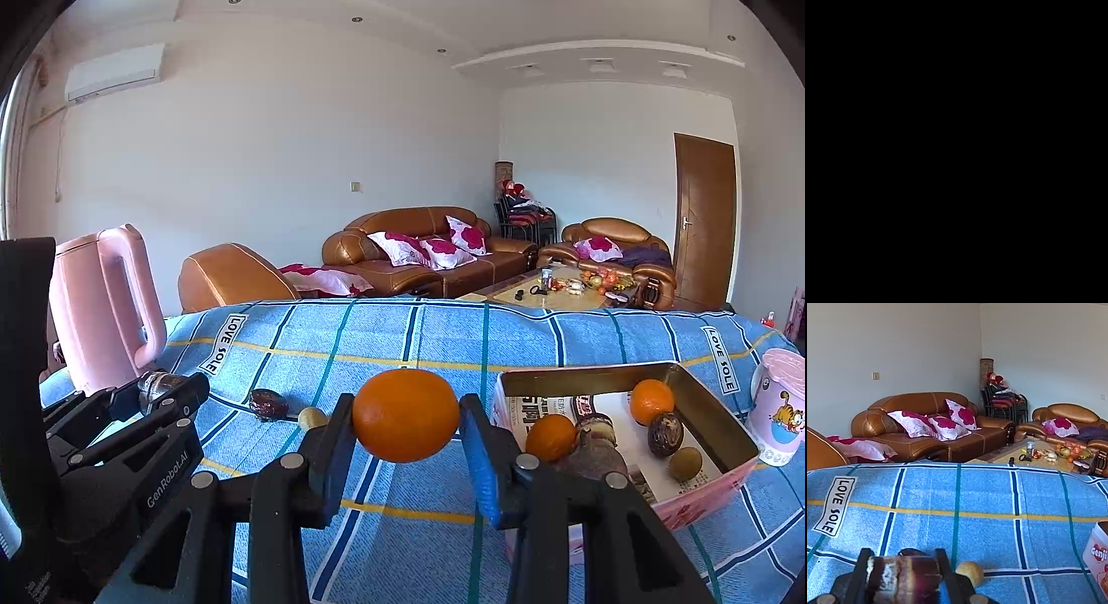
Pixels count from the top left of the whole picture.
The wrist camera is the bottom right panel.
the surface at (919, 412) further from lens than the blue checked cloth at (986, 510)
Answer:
Yes.
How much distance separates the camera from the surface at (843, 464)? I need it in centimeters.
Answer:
About 90.7 centimeters.
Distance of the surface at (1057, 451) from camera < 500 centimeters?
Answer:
Yes.
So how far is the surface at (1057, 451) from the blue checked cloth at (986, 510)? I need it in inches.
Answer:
About 70.7 inches.
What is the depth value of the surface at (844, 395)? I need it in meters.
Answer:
About 2.216 meters.
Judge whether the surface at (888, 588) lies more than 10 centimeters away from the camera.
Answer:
No.
